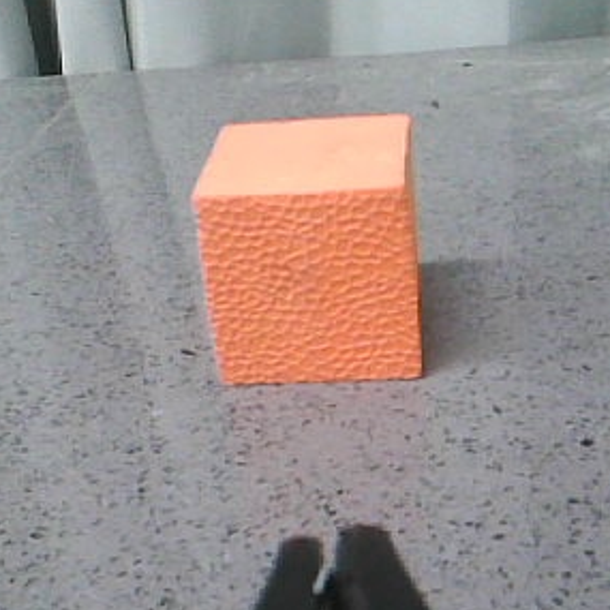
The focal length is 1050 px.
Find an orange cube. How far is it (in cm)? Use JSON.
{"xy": [305, 208], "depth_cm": 27.8}
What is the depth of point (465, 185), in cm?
43.6
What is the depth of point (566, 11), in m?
0.634
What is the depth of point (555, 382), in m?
0.296
